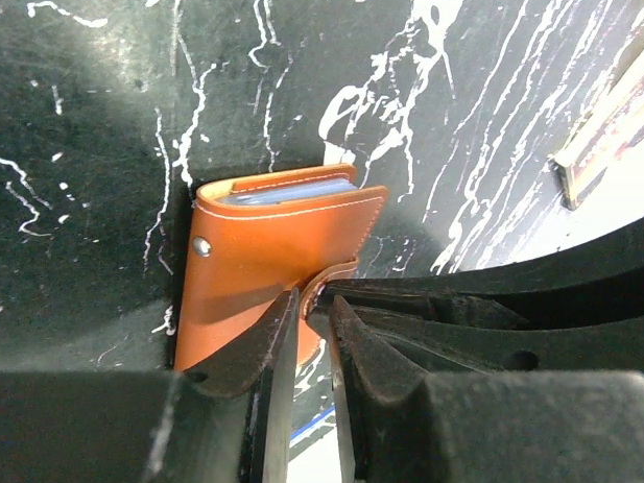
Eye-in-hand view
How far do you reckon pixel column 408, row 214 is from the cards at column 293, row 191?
The distance is about 10.6 centimetres.
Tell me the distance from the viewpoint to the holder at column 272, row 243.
Close to 13.4 centimetres.
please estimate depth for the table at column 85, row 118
Its depth is about 8.9 centimetres.
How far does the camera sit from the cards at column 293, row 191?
Somewhere near 14.0 centimetres.
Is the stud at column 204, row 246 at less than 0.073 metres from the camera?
no
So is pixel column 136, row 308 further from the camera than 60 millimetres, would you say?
yes
